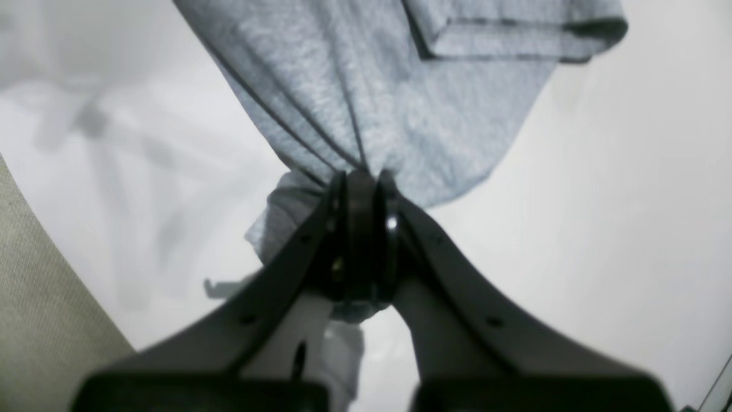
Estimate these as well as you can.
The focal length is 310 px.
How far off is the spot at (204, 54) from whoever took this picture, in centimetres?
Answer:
That's 20.5 cm.
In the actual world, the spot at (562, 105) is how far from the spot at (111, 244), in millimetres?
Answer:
It's about 357 mm.
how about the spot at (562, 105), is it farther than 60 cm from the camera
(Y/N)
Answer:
N.
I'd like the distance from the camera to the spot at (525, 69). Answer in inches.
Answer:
I'd estimate 9.4 in.
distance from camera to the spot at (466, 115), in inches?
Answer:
I'd estimate 9.4 in.
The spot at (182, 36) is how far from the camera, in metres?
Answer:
0.200 m, roughly.
